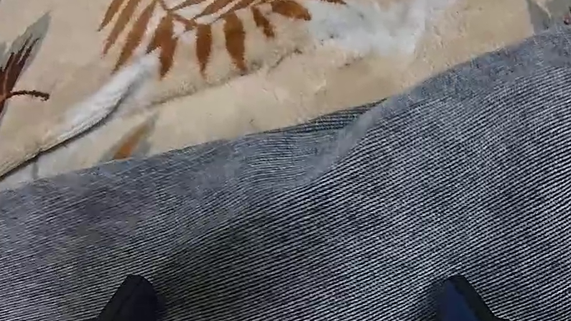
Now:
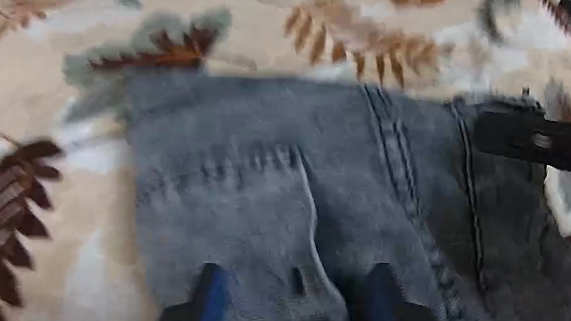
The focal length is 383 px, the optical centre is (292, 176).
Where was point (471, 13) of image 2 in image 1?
out of view
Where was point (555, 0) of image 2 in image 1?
out of view
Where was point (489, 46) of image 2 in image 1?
out of view
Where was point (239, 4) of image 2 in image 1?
out of view
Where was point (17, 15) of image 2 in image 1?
out of view
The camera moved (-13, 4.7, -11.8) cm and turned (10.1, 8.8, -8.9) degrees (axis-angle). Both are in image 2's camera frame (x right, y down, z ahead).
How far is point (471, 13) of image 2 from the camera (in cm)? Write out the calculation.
Match in image 1: out of view, so can't triangulate
Depth by eye ≈ 38.8 cm
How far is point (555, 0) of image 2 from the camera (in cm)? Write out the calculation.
Match in image 1: out of view, so can't triangulate
Depth by eye ≈ 47.2 cm
